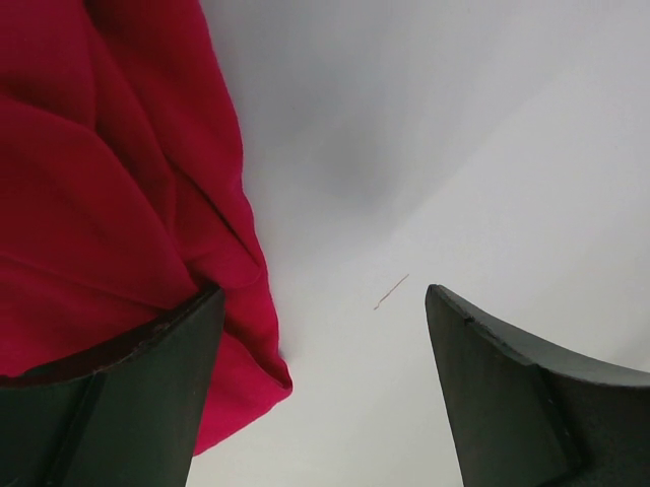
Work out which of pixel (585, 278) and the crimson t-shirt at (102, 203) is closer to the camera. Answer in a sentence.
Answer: Comparing pixel (585, 278) and the crimson t-shirt at (102, 203), the smaller distance from the camera belongs to the crimson t-shirt at (102, 203).
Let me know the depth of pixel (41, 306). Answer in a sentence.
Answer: From where the picture was taken, pixel (41, 306) is about 121mm away.
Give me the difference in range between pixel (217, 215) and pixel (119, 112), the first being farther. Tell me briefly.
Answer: The range offset of pixel (217, 215) beyond pixel (119, 112) is 25mm.
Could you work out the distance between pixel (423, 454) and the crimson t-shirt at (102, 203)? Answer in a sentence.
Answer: The vector from pixel (423, 454) to the crimson t-shirt at (102, 203) has a length of 318mm.
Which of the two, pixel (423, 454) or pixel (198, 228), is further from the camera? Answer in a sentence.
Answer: From the camera's viewpoint, the farther of pixel (423, 454) and pixel (198, 228) is pixel (423, 454).
